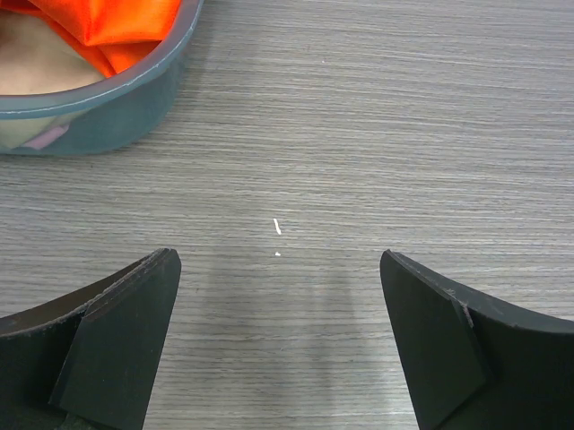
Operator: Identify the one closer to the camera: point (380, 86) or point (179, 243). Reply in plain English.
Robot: The closer one is point (179, 243).
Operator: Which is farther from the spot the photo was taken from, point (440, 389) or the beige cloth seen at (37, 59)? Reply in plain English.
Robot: the beige cloth seen at (37, 59)
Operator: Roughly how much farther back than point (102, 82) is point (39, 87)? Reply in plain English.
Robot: Around 49 mm deeper.
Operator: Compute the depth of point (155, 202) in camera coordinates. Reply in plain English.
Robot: I'd say 216 mm.
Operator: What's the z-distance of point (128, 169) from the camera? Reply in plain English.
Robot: About 224 mm from the camera.
